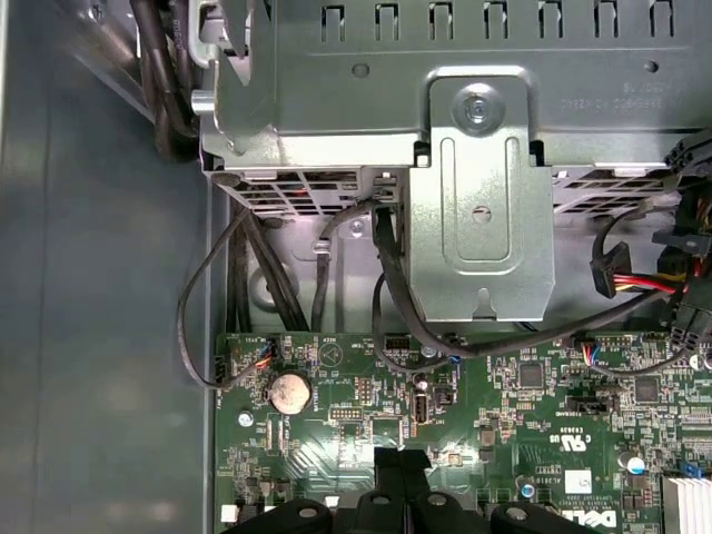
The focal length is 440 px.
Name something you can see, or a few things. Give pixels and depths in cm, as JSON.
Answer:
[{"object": "metal drive cage", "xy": [478, 189], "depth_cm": 14.8}]

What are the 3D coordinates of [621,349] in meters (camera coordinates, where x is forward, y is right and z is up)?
(0.223, 0.135, -0.039)

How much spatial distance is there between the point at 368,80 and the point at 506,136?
0.168 ft

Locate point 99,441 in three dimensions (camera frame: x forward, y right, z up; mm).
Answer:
(138, -81, -53)

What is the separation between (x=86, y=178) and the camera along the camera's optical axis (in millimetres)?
134

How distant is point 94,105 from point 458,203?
12.2cm

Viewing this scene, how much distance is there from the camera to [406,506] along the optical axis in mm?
106

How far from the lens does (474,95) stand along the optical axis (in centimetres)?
15.0

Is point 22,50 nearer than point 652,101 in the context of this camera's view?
Yes

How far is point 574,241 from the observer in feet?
0.790

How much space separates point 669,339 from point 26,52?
282 millimetres

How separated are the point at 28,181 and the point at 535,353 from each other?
0.718 ft

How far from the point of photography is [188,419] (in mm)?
204

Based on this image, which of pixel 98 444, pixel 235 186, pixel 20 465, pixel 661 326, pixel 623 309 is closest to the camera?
pixel 20 465

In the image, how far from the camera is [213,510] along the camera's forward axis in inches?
8.79

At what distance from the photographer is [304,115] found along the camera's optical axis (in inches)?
5.99

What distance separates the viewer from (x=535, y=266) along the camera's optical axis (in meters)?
0.146

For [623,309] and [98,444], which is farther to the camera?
[623,309]
